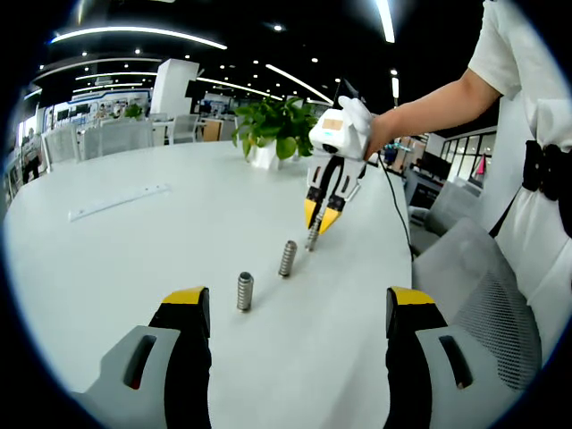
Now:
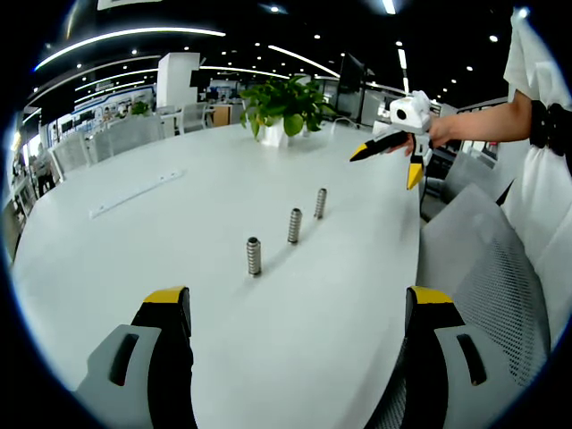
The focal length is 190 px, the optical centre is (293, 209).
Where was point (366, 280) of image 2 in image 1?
[361, 316]
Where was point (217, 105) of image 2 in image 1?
[209, 120]
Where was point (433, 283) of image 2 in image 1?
hidden
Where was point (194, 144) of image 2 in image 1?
[183, 156]
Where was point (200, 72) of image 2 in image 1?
[197, 84]
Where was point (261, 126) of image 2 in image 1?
[252, 146]
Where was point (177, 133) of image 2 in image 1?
[166, 143]
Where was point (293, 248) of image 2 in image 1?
[284, 282]
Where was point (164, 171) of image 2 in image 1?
[149, 181]
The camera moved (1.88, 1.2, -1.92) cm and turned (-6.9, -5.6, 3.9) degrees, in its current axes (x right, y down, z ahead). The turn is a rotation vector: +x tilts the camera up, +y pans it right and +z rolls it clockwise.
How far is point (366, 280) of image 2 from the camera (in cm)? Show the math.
In image 1: (361, 316)
Lens distortion: too large to triangulate
Depth ≈ 23.7 cm
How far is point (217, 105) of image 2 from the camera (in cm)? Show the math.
In image 1: (209, 120)
Lens distortion: too large to triangulate
Depth ≈ 392.5 cm
